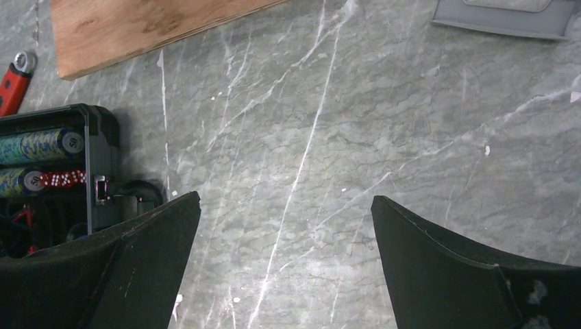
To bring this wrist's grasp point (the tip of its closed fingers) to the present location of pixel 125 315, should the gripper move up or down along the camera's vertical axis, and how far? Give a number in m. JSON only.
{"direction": "down", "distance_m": 0.026}

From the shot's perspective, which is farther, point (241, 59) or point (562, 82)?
point (241, 59)

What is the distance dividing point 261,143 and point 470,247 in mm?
258

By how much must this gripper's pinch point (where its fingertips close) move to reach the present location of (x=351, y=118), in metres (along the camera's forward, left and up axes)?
(0.142, -0.061, 0.063)

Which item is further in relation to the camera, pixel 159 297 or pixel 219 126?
pixel 219 126

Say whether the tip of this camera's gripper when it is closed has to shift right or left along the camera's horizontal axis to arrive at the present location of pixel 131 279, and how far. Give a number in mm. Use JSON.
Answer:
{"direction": "left", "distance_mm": 44}

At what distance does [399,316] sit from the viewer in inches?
4.29

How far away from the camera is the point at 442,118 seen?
266 mm

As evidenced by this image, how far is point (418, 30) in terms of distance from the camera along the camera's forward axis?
0.27m

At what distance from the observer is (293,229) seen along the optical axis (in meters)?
0.31

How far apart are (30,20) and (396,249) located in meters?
0.60

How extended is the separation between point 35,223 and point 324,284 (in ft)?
1.31

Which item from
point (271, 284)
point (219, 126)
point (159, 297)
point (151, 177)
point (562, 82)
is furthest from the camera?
point (151, 177)

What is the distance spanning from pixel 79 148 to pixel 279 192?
0.27 metres

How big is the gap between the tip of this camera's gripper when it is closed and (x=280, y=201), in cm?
16.6

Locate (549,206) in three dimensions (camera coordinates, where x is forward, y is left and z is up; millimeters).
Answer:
(240, -207, -36)

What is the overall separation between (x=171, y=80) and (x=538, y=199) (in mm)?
392

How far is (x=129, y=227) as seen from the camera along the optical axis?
96 mm

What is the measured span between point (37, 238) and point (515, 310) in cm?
52.7

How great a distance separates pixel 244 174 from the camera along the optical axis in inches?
12.88

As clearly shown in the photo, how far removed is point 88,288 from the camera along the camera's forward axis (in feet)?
0.23

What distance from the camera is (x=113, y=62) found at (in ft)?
1.25

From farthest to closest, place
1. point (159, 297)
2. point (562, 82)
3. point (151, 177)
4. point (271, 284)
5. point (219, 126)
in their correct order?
1. point (151, 177)
2. point (219, 126)
3. point (271, 284)
4. point (562, 82)
5. point (159, 297)

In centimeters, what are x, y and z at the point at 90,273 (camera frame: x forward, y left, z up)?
(7.1, 4.9, -2.7)

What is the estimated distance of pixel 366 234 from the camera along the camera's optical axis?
285mm

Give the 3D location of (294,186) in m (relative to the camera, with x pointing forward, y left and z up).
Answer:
(0.309, 0.002, -0.024)

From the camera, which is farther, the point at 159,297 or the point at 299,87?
the point at 299,87
